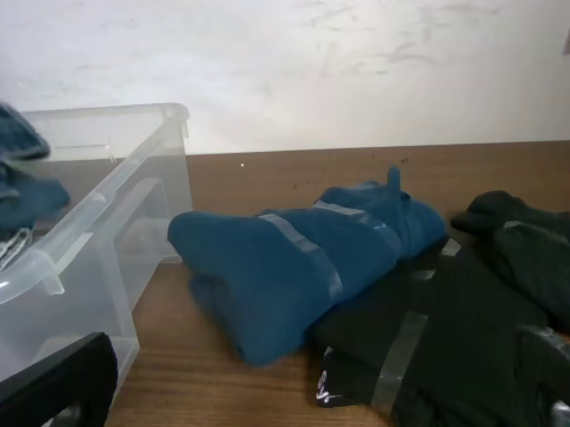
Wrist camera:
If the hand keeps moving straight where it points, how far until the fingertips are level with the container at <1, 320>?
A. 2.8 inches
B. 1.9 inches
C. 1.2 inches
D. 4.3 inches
A.
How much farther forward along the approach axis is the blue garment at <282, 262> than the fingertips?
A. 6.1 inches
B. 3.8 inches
A.
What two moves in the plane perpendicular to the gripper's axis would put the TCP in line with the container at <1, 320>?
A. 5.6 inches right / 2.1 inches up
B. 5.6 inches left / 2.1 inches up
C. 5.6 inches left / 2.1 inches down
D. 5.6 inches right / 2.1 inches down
C.
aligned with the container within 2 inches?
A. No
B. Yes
A.
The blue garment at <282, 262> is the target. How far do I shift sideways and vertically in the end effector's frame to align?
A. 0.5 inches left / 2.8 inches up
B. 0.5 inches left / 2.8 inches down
B.
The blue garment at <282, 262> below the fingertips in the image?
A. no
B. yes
A.
